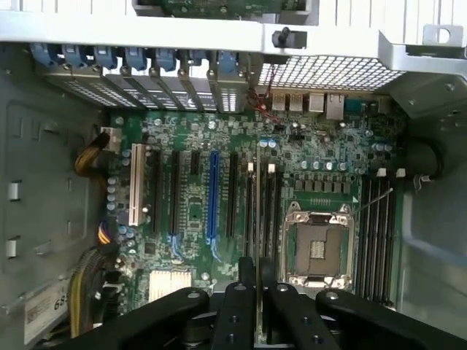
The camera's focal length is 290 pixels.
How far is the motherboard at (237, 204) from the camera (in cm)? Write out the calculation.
True span ≈ 27.7 cm
Endpoints: (107, 212), (361, 198)
Apparent span = √((361 − 107)² + (212 − 198)²) = 254 px
Distance from the camera = focal length × true span ÷ apparent span = 290 × 27.7 ÷ 254 = 31.6 cm
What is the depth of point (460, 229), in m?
0.236
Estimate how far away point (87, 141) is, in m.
0.280
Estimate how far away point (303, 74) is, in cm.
23.3
